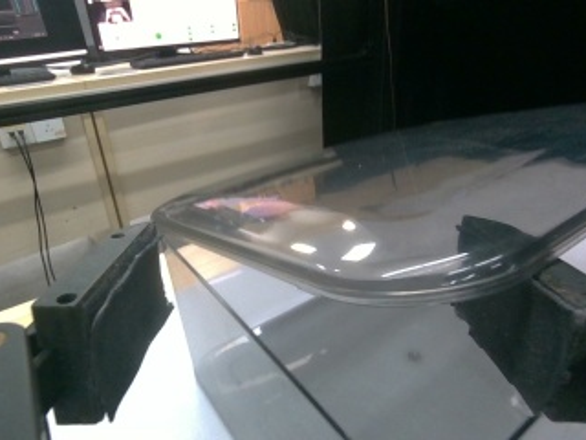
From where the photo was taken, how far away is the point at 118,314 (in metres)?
0.081

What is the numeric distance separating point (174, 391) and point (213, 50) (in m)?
1.668

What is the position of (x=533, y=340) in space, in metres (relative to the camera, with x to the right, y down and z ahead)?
(0.046, 0.023, 0.078)

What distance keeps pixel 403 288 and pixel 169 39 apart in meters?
1.719

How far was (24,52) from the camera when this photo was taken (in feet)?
4.267

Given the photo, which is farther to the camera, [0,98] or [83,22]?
[83,22]

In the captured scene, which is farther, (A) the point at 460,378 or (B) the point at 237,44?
(B) the point at 237,44

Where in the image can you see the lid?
(429, 220)

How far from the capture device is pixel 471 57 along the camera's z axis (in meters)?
1.192

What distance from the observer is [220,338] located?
0.578 feet

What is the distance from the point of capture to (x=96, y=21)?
4.539 feet

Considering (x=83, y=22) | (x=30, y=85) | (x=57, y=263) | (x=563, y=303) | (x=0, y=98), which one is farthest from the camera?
(x=57, y=263)

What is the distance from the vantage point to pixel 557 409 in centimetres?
7.8

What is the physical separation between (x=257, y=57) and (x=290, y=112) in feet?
0.855

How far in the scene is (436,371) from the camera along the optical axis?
0.229 meters

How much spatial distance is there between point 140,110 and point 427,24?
3.150 feet

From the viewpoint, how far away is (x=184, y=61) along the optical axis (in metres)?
1.464

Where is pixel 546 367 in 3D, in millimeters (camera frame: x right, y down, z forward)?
(47, 27, 76)
